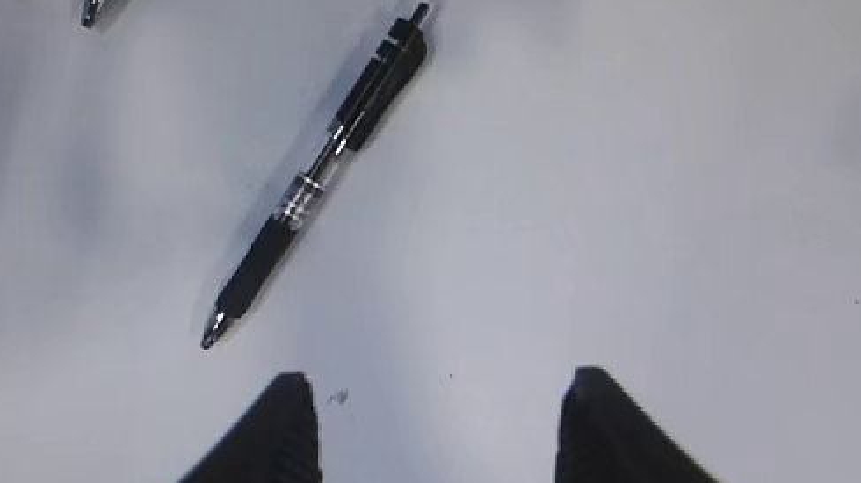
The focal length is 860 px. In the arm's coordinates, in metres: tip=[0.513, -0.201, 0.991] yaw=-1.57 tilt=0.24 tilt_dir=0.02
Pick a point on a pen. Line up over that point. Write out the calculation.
Pen: pixel (399, 55)
Where the gripper would land: (423, 185)
Error right in the picture ≈ -0.008 m
Error up in the picture ≈ 0.047 m
Picture right, in the arm's axes = (cos(yaw), sin(yaw)) = (cos(-1.57), sin(-1.57)) = (0.001, -1.000)
Picture up, in the arm's axes = (-sin(yaw), cos(yaw)) = (1.000, 0.001)
Move = error right · picture right + error up · picture up = -0.008 · (0.001, -1.000) + 0.047 · (1.000, 0.001) = (0.047, 0.008) m
New position = tip + move = (0.513, -0.201) + (0.047, 0.008) = (0.560, -0.193) m
Length of the move = √(0.047² + 0.008²) = 0.048 m
Already lined up (within 0.02 m)? 0.048 ≥ 0.02, so no
